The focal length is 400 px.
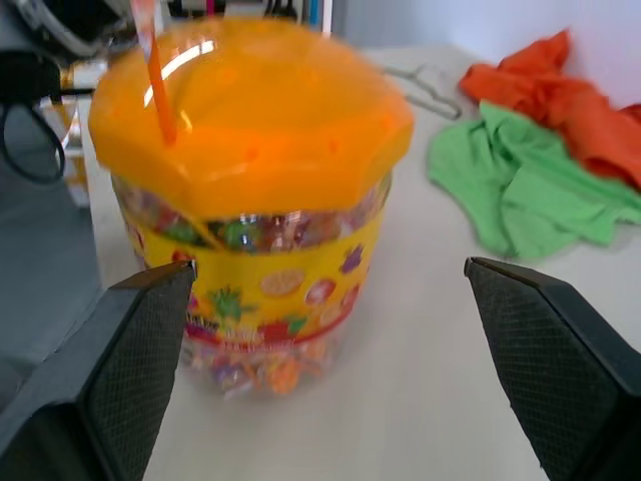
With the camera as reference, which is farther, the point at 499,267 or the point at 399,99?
the point at 399,99

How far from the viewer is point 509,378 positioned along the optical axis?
0.081 metres

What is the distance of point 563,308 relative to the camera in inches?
2.70

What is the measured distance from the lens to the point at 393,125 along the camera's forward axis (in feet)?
0.534

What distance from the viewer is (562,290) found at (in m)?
0.074

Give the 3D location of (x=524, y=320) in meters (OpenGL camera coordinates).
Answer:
(0.041, -0.016, -0.076)

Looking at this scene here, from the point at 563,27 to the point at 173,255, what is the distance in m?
0.830

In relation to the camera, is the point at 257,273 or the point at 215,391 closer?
the point at 257,273

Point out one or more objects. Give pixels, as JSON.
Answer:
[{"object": "jar", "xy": [250, 201]}]

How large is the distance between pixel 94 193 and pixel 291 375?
28.5cm

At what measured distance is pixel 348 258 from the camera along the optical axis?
19.1 centimetres

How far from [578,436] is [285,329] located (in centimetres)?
15.6

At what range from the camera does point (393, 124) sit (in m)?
0.163

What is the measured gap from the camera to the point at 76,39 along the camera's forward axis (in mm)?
281

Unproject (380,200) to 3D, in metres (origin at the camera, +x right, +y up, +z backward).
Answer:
(0.032, 0.019, -0.189)

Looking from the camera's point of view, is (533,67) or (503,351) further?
(533,67)

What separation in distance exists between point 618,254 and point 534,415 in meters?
0.456

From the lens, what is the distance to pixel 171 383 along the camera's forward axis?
0.084m
